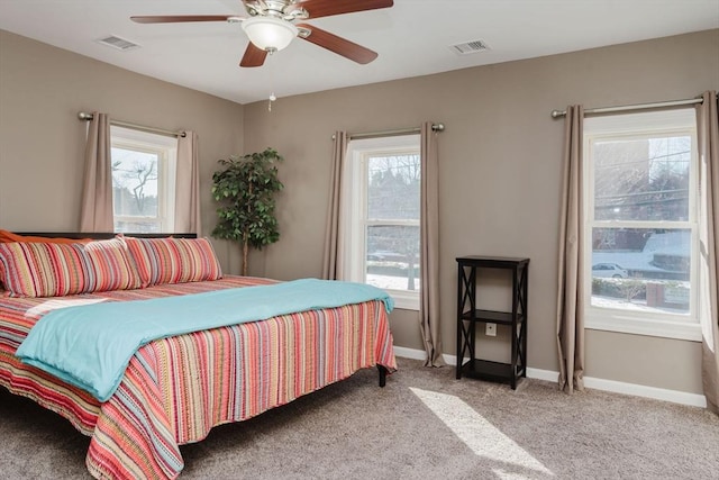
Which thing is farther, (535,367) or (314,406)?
(535,367)

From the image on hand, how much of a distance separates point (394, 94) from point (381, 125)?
0.29m

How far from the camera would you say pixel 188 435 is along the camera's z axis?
7.13ft

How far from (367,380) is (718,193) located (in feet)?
8.64

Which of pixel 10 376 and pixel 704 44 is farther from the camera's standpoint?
pixel 704 44

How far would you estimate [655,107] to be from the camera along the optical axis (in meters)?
3.42

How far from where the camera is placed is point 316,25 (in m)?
3.30

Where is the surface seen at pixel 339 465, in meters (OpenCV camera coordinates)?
(-0.09, 1.07, 2.37)

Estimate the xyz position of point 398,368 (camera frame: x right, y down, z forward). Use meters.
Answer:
(0.32, 1.05, 4.11)

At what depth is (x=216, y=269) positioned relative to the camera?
13.5 ft

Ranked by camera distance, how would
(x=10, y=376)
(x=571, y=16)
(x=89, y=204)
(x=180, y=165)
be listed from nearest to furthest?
1. (x=10, y=376)
2. (x=571, y=16)
3. (x=89, y=204)
4. (x=180, y=165)

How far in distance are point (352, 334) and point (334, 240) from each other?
5.23 ft

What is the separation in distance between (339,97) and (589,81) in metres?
2.19

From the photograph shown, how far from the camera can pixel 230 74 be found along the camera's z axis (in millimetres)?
4375

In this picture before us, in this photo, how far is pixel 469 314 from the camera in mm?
3893

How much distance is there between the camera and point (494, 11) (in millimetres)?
3057

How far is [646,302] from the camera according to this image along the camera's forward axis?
3.59 meters

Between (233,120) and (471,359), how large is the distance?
11.1 ft

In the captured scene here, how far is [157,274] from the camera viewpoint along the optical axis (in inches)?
147

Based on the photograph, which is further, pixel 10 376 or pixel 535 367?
pixel 535 367

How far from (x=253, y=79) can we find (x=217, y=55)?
0.61m

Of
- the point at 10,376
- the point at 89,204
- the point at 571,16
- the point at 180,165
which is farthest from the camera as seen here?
the point at 180,165

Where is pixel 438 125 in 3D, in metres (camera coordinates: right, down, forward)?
(0.67, -0.97, 4.23)
